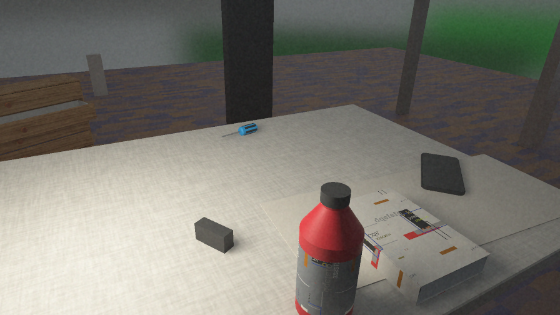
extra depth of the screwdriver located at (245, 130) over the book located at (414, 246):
397 mm
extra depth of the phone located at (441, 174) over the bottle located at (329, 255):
354 mm
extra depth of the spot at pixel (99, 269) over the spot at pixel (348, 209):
110 mm
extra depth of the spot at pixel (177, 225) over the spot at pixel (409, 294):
126 mm
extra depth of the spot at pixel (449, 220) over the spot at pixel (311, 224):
221 mm
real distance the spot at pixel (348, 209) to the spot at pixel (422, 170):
417 mm
